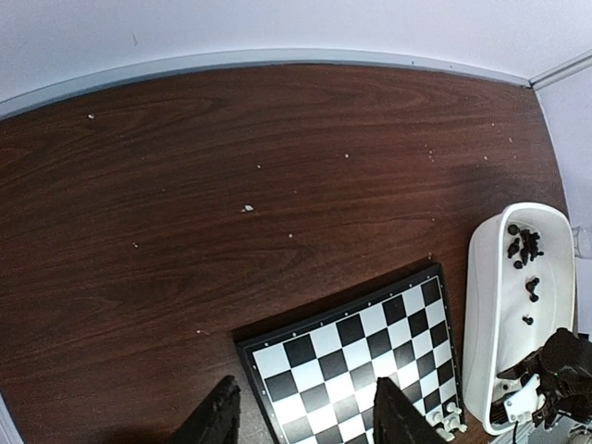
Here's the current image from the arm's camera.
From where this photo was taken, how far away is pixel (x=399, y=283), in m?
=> 0.366 m.
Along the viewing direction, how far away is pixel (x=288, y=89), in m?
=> 0.358 m.
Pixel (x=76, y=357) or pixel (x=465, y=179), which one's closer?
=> Pixel (x=76, y=357).
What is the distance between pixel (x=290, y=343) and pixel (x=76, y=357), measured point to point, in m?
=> 0.239 m.
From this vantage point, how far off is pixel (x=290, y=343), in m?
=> 0.317 m.
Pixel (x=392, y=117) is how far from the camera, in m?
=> 0.405 m.
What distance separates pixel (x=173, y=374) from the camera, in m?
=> 0.288 m.
